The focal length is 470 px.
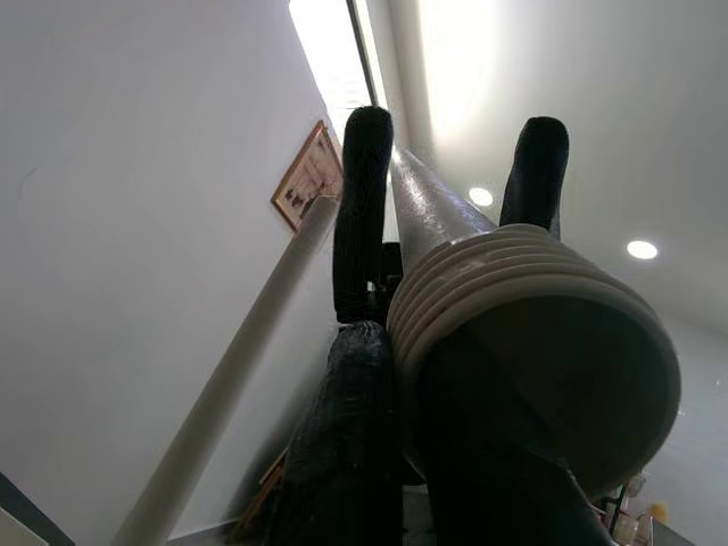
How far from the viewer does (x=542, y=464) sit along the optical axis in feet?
0.208

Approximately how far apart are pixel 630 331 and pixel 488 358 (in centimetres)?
2.9

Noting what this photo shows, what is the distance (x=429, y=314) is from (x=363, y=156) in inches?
3.36

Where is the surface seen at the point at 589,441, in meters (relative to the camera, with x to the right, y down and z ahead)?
(0.043, 0.032, 0.087)

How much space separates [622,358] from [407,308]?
39 millimetres

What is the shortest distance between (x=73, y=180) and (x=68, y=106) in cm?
12.9

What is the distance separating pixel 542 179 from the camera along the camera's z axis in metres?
0.161

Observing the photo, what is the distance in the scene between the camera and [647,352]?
0.077m

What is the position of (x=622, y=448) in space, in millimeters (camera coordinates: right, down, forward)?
(47, 32, 84)

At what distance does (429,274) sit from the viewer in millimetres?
83

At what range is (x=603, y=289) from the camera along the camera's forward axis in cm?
7.0

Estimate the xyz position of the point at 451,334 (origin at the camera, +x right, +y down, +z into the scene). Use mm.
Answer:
(13, 9, 72)

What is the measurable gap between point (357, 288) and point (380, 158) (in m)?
0.042

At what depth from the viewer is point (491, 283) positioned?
72 millimetres

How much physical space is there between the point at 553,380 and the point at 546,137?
0.331 feet

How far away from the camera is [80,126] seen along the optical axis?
835 millimetres

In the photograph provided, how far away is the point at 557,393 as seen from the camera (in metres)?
0.092

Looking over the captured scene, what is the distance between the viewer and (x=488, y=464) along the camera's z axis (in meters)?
0.064
